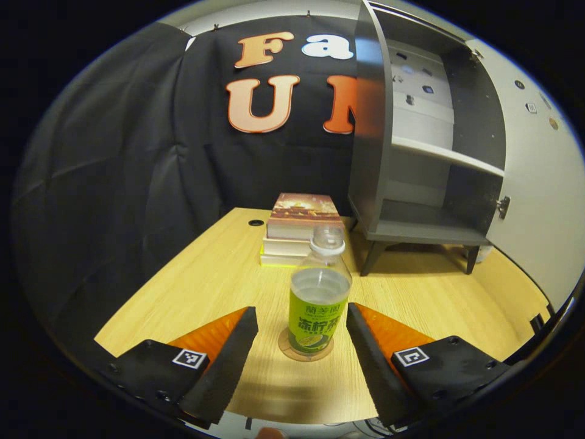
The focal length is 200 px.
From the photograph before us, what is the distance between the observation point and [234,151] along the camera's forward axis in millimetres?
829

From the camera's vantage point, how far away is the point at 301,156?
0.793 m

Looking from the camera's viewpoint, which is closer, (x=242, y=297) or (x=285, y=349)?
(x=285, y=349)

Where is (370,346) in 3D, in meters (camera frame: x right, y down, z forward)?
(0.043, 0.081, 0.081)

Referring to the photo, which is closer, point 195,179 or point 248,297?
point 248,297

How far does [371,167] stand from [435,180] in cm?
36.0

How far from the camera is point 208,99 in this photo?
0.726 meters

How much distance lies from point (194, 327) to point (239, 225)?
19.12 inches

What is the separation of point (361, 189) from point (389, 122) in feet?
0.730

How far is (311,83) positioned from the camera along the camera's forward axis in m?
0.642

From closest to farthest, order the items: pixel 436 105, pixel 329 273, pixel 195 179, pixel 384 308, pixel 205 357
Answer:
1. pixel 205 357
2. pixel 329 273
3. pixel 384 308
4. pixel 436 105
5. pixel 195 179

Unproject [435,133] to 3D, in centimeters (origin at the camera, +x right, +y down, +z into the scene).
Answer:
(50.5, -35.3, 49.2)

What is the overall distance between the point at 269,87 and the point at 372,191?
0.726 m

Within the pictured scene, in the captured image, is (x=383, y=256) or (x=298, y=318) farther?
(x=383, y=256)

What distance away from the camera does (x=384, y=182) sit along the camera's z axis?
33.0 cm

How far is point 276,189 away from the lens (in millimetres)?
879

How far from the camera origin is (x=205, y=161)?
87.2 cm

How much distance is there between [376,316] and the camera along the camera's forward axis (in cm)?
11.3

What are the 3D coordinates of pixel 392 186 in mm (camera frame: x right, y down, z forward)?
(324, -123, 570)

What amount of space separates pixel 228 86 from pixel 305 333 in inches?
41.32

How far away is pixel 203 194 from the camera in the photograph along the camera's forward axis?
0.925 meters

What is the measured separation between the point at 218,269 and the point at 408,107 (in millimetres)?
823

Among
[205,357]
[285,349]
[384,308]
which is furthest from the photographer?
[384,308]
